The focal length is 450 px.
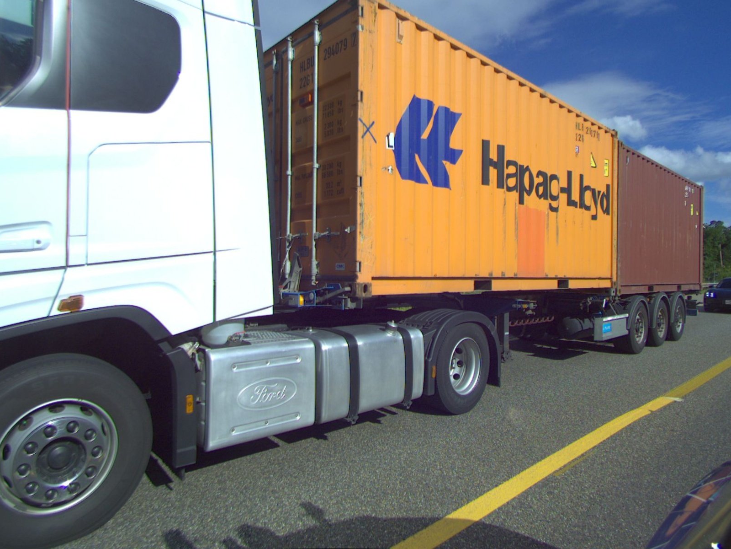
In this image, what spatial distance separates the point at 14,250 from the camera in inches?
85.6

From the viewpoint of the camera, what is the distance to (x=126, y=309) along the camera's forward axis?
2.50 metres

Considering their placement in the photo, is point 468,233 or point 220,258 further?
point 468,233

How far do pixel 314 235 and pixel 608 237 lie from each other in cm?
555

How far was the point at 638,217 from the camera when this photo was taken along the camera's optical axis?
28.5 ft

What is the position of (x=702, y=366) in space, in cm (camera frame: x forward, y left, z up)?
(761, -536, -140)

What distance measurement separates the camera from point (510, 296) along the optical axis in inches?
267

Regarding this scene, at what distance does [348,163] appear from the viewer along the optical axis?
4105 millimetres

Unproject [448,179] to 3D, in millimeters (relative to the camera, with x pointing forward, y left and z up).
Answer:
(4696, -842, 933)

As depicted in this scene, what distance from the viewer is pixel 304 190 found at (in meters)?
4.55

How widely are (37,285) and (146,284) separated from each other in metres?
0.55

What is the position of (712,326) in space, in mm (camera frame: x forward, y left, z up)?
(13356, -9661, -1391)

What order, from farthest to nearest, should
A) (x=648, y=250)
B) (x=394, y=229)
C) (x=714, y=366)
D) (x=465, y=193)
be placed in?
(x=648, y=250) → (x=714, y=366) → (x=465, y=193) → (x=394, y=229)

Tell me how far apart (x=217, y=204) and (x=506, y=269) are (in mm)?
3682

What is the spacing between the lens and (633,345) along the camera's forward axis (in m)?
8.83

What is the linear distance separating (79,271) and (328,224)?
228 cm

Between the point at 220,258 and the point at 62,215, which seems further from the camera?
the point at 220,258

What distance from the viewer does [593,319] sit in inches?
328

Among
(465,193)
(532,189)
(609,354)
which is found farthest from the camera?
(609,354)

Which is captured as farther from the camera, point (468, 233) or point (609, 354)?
point (609, 354)

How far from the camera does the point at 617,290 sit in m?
7.94

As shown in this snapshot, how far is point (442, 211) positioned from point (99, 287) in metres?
3.26

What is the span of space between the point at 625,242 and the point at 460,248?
492cm
